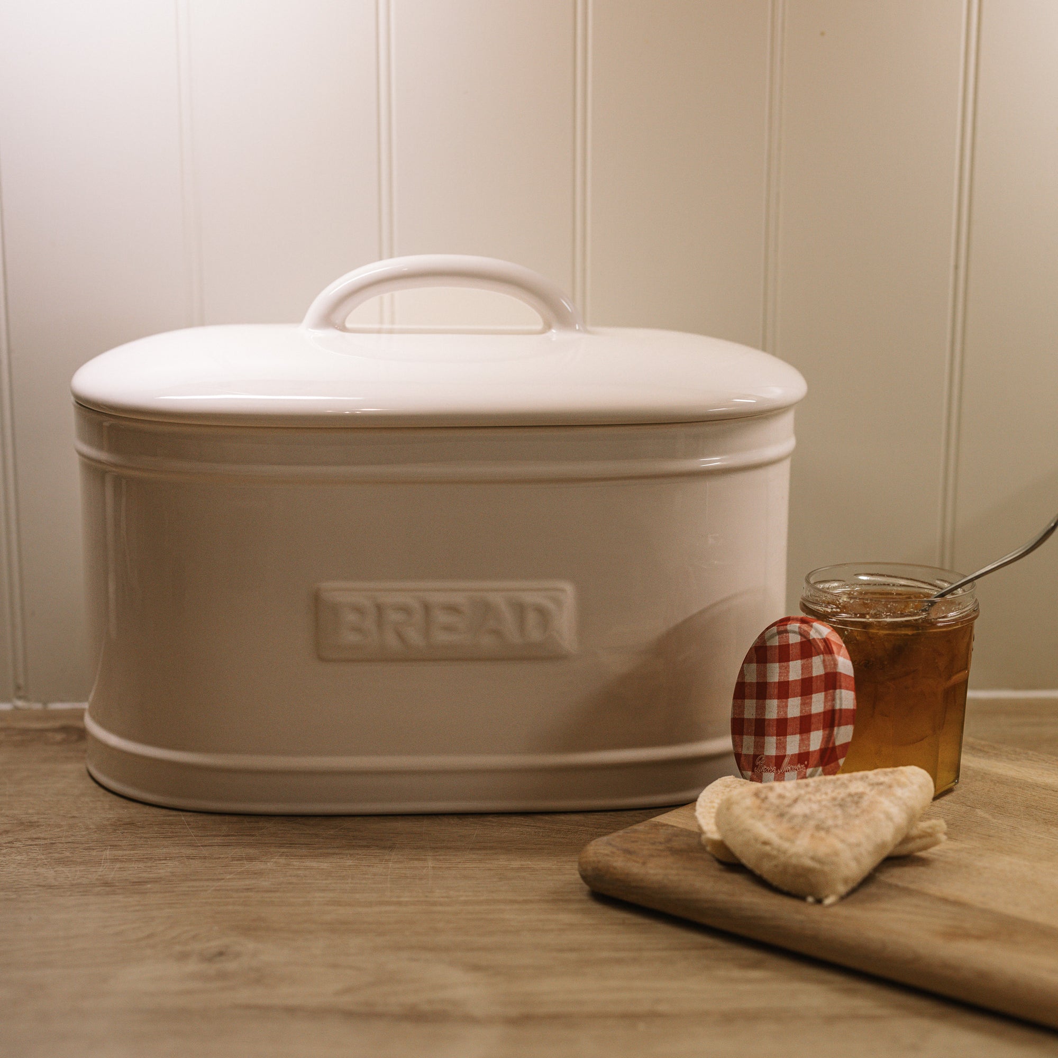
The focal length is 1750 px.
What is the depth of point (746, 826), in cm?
73.2
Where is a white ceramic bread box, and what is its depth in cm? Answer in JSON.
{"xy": [427, 556], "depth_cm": 80.1}
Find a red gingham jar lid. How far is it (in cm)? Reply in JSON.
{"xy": [792, 703], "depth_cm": 78.7}
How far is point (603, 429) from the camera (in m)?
0.79
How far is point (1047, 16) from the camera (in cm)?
98.9
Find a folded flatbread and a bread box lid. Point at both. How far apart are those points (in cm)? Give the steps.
Folded flatbread: at (818, 827), depth ~ 72.2 cm
Bread box lid: at (432, 366), depth ~ 80.1 cm
Offset in the image plane ~ 25.6 cm
Depth offset = 80.1 - 72.2 = 7.9 cm
Distance = sqrt(offset in the image plane**2 + depth offset**2) = sqrt(25.6**2 + 7.9**2) = 26.8 cm
